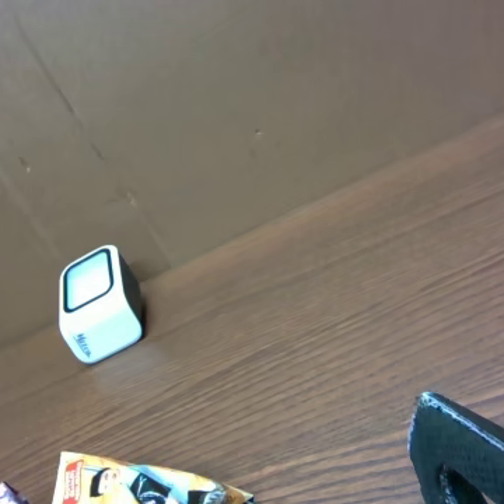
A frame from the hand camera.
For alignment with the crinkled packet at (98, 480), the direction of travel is left.
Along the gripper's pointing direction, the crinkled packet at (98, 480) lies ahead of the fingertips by 12.5 centimetres.
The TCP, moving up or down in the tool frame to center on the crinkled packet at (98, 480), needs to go 17.8 centimetres down.
